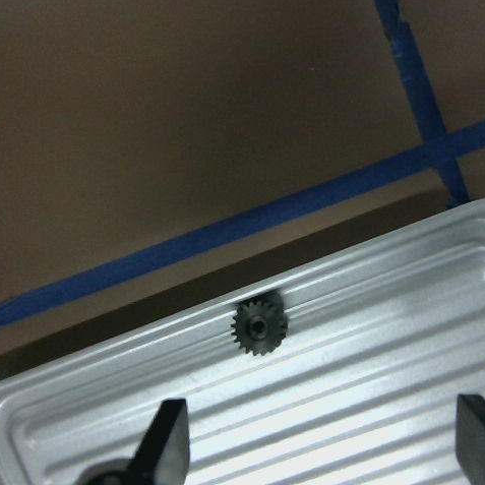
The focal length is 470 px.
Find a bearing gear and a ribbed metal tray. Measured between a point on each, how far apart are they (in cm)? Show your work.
Bearing gear: at (260, 322), depth ≈ 19.4 cm
Ribbed metal tray: at (462, 301), depth ≈ 19.5 cm
Gap in the image plane ≈ 8.3 cm
Depth gap = 19.5 − 19.4 = 0.1 cm
Straight-line distance = √(gap in the image plane² + depth gap²) = √(8.3² + 0.1²) = 8.3 cm
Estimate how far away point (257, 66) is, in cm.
19.4
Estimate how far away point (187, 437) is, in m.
0.149
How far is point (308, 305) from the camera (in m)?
0.199
